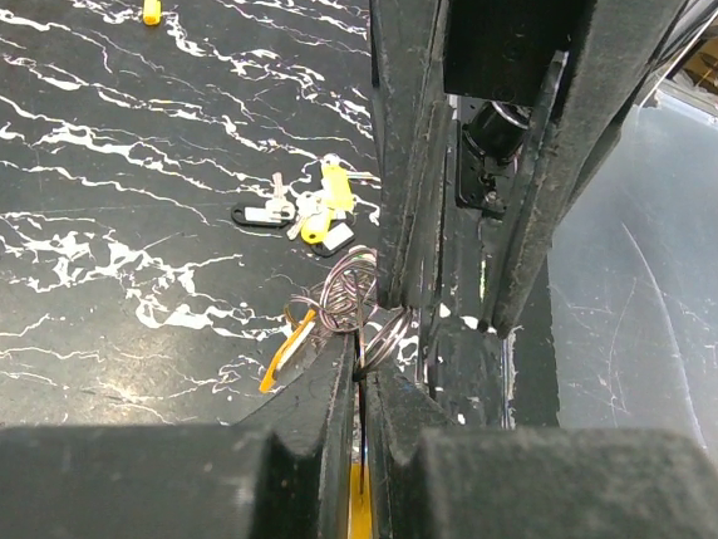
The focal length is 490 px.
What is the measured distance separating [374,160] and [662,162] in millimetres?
455

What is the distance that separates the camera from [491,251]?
0.489 m

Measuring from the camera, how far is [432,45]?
0.329 feet

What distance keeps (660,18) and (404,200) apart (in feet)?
0.189

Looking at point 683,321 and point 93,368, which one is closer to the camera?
point 93,368

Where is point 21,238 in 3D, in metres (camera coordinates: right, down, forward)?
(-0.236, -0.022, 0.343)

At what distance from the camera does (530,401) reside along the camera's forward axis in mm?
415

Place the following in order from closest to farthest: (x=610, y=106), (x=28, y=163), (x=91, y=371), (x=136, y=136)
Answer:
(x=610, y=106)
(x=91, y=371)
(x=28, y=163)
(x=136, y=136)

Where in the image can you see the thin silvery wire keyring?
[364,317]

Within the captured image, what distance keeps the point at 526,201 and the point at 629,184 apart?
0.621m

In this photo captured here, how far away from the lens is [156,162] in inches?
16.12

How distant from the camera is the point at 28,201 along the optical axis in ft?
1.171

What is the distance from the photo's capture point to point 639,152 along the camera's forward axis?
2.226 feet

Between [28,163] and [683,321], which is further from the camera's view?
[683,321]

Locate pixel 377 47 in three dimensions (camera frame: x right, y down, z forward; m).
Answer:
(0.004, -0.046, 0.103)

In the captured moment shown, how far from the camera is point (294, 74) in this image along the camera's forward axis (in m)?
0.518

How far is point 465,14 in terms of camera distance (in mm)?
135

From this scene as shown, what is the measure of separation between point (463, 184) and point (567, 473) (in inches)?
19.75
